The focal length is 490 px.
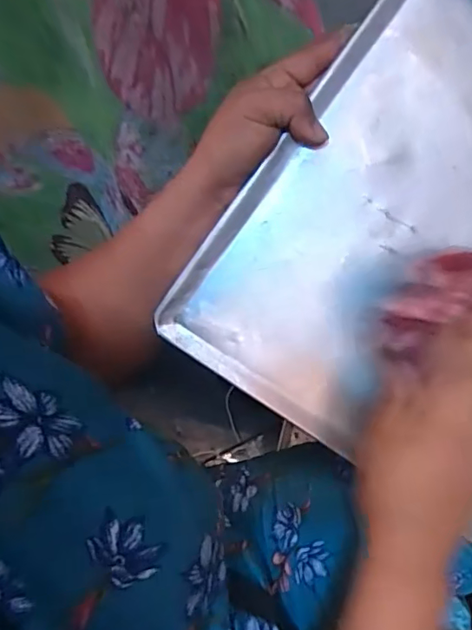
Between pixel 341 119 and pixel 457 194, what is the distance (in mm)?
98

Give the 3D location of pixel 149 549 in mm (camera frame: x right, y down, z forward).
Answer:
(-39, 121, 262)

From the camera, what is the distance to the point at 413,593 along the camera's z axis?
0.776 ft

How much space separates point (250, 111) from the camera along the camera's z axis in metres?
0.321

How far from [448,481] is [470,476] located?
14 mm

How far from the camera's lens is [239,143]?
0.330m

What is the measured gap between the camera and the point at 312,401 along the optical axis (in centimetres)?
36.2

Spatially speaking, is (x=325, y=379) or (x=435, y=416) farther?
(x=325, y=379)

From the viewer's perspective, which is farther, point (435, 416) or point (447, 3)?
point (447, 3)

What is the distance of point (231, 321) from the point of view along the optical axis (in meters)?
0.360

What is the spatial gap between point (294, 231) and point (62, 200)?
1.186 ft

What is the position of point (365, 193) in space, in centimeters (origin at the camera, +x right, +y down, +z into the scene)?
(9.4, -8.4, 34.0)

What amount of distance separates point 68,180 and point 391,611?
0.527 meters

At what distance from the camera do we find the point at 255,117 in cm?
32.1

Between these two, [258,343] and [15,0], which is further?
[15,0]

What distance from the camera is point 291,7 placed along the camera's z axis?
35.1 cm

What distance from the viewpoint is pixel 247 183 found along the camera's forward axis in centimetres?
34.3

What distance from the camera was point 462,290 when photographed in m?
0.289

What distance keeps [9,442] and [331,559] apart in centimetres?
27.7

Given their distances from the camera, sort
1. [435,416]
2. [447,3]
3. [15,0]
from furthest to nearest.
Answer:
1. [15,0]
2. [447,3]
3. [435,416]

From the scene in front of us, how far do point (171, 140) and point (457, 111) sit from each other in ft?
0.746

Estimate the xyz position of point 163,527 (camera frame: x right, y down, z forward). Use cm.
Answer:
(-3.4, 11.4, 27.2)

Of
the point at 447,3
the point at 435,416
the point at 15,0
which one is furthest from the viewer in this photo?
the point at 15,0
